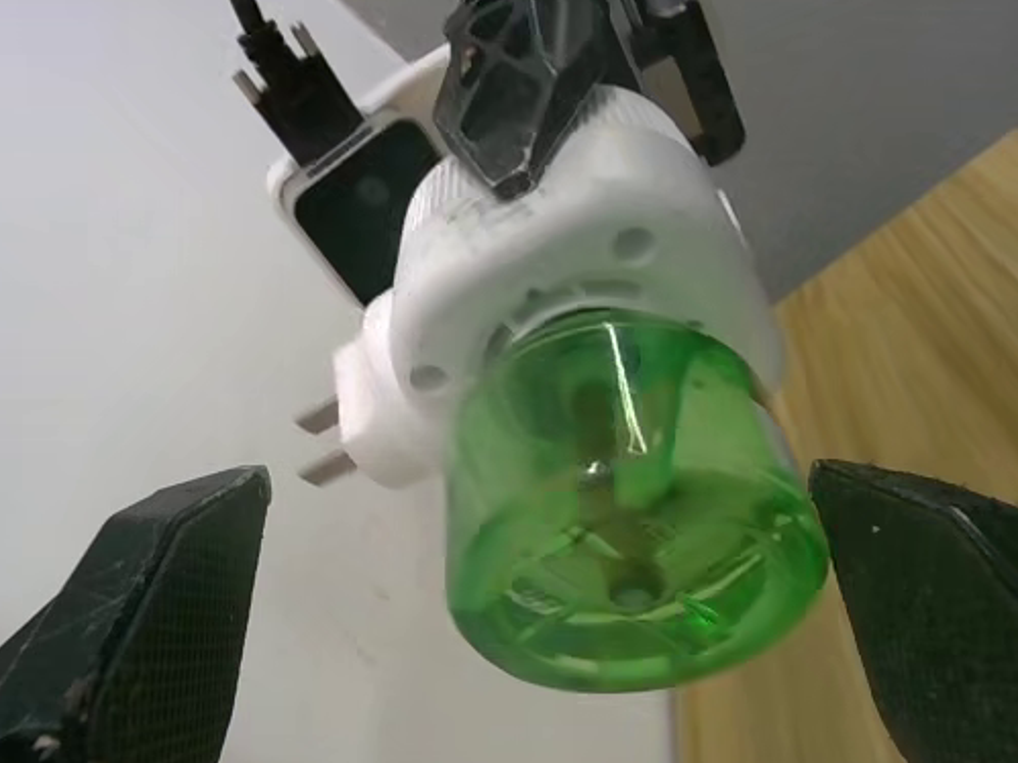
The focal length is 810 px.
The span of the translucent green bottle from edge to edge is 0.044m.
